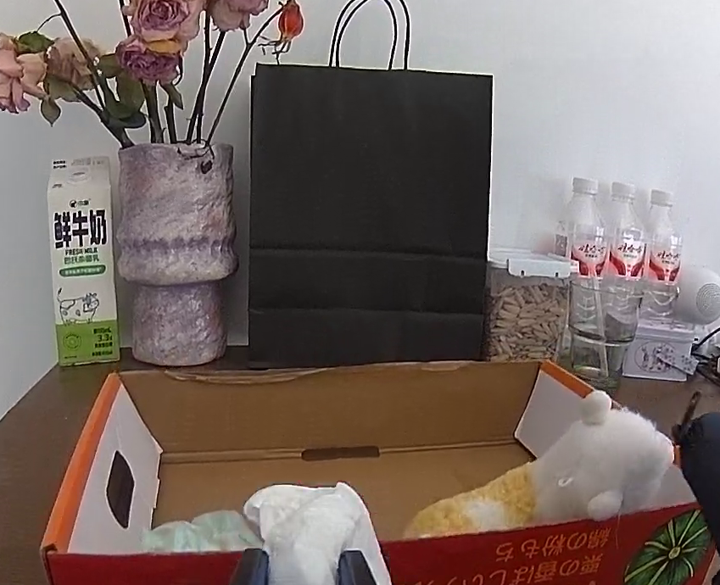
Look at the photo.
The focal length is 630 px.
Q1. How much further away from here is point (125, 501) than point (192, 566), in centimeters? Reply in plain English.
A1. Point (125, 501) sits deeper in the scene than point (192, 566), by 9.9 centimeters.

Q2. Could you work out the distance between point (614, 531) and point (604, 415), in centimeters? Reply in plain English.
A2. The 3D distance between point (614, 531) and point (604, 415) comes to 5.3 centimeters.

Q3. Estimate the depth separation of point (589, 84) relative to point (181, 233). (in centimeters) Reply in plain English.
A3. Along the optical axis, point (589, 84) lies beyond point (181, 233) by 14.3 centimeters.

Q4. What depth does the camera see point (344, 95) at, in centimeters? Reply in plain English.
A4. Measured from the camera, point (344, 95) is 65.2 centimeters away.

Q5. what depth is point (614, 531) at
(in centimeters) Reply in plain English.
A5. The distance from the camera to point (614, 531) is 25.4 centimeters.

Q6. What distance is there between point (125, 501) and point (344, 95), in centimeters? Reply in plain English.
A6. Measured point to point, point (125, 501) and point (344, 95) are 48.0 centimeters apart.

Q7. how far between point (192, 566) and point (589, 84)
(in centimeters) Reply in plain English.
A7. Between point (192, 566) and point (589, 84), the distance is 77.2 centimeters.

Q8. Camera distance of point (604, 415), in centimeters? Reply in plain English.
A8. As far as I can tell, point (604, 415) is 26.1 centimeters from the camera.

